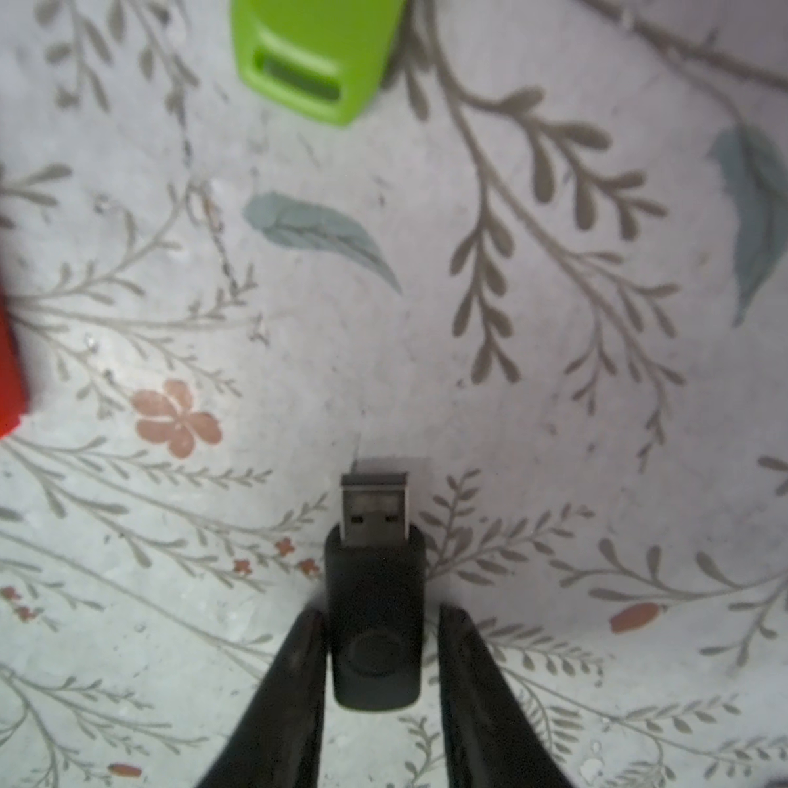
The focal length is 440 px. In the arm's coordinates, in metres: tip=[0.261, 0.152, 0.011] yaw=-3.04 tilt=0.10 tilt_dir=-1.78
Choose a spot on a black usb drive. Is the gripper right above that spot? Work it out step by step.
Black usb drive: at (375, 594)
Spot straight below the gripper: (385, 637)
Error right in the image ≈ -0.002 m
Error up in the image ≈ 0.016 m
Image right, in the arm's axes = (cos(yaw), sin(yaw)) = (cos(-3.04), sin(-3.04)) = (-0.995, -0.101)
Image up, in the arm's axes = (-sin(yaw), cos(yaw)) = (0.101, -0.995)
Move = error right * image right + error up * image up = -0.002 * (-0.995, -0.101) + 0.016 * (0.101, -0.995) = (0.004, -0.016) m
Target = tip + move = (0.261, 0.152) + (0.004, -0.016) = (0.265, 0.136) m
Distance to move = sqrt(0.004^2 + (-0.016)^2) = 0.016 m
Lined up (within 0.02 m)? 0.016 < 0.02, so yes
